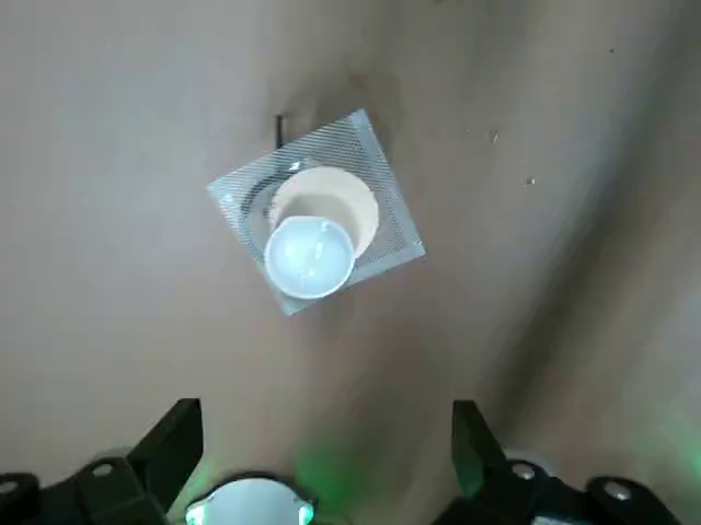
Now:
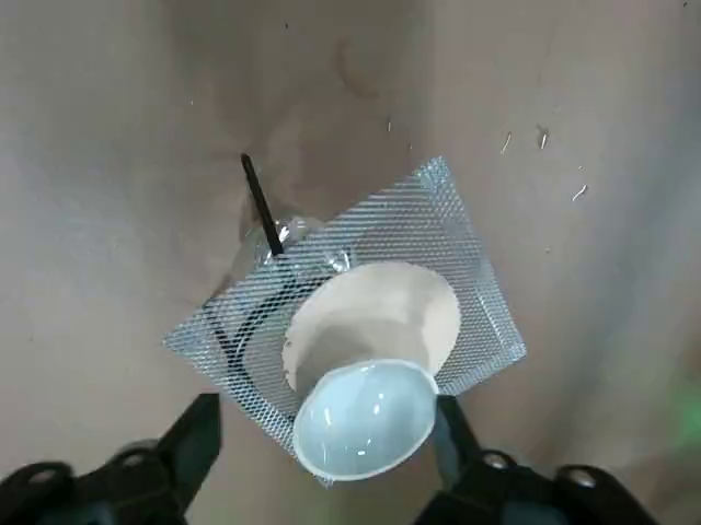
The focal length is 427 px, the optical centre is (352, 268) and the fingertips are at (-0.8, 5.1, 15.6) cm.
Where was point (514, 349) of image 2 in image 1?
[415, 247]
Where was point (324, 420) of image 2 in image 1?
[284, 250]
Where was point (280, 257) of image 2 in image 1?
[274, 153]
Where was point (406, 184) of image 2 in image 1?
[344, 122]
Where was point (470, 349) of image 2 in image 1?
[386, 240]
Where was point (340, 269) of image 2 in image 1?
[306, 166]
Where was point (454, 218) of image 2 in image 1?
[372, 150]
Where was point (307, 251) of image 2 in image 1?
[288, 152]
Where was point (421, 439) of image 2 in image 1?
[341, 281]
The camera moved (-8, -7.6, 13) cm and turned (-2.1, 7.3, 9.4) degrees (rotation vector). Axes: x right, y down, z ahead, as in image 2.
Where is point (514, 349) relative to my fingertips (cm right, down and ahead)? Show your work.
Match in image 1: (415, 247)
Lens distortion: small
With the camera's turn undone = (415, 247) rotated by (2.1, -7.3, -9.4) degrees = (355, 226)
Shift in x = 355 − 514 = -159 px
Pixels from centre = 355 − 352 = 3 px
Depth = (focal length × move right − pixels from centre × move ahead) / shift = (427 × (-8) − 3 × 13) / (-159) = (-3416 − 39) / (-159) = -3455 / (-159) = 21.7 cm
Right of the camera = (x − centre x) × depth / focal length = (514 − 352) × 21.7 / 427 = 8.2 cm
Down from the camera = (y − centre y) × depth / focal length = (349 − 268) × 21.7 / 427 = 4.1 cm
From the fingertips = (right, down, depth) − fingertips = (8.2, 4.1, 21.7) − (-0.8, 5.1, 15.6) = (9.0, -1.0, 6.1) cm
Would the fingertips close on that exact spot? no
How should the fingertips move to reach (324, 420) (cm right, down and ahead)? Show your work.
Match in image 1: (284, 250)
Lens distortion: small
With the camera's turn undone = (284, 250) rotated by (2.1, -7.3, -9.4) degrees = (223, 250)
Shift in y = 250 − 420 = -170 px
Pixels from centre = 250 − 268 = -18 px
Depth = (focal length × move down − pixels from centre × move ahead) / shift = (427 × (-7.6) − (-18) × 13) / (-170) = (-3245.2 − (-234)) / (-170) = -3011.2 / (-170) = 17.7 cm
Right of the camera = (x − centre x) × depth / focal length = (324 − 352) × 17.7 / 427 = -1.2 cm
Down from the camera = (y − centre y) × depth / focal length = (420 − 268) × 17.7 / 427 = 6.3 cm
From the fingertips = (right, down, depth) − fingertips = (-1.2, 6.3, 17.7) − (-0.8, 5.1, 15.6) = (-0.4, 1.2, 2.1) cm
Would the fingertips close on that exact spot? no
